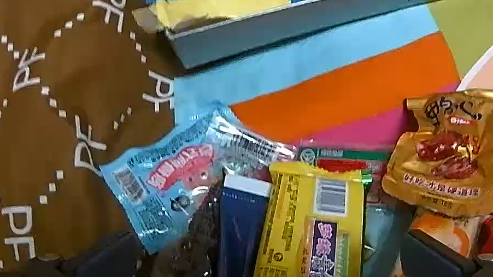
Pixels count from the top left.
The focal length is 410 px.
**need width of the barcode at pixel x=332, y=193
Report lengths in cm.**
1.7 cm

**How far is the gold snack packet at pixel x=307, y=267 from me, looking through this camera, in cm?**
18.4 cm

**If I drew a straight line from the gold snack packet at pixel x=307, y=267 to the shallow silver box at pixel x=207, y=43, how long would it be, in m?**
0.154 m

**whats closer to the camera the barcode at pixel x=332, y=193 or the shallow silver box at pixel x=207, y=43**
The barcode

